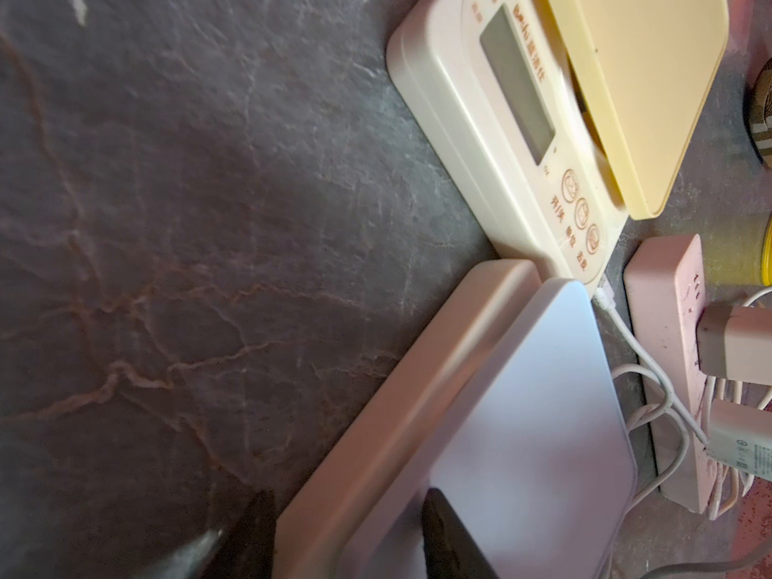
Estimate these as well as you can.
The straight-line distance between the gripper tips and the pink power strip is 22.4 centimeters.
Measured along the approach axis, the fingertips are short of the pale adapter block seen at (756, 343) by 11.1 centimeters.
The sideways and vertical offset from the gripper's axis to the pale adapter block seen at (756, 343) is 23.7 centimeters to the right and 2.0 centimeters down.
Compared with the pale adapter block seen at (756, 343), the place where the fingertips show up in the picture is lower.
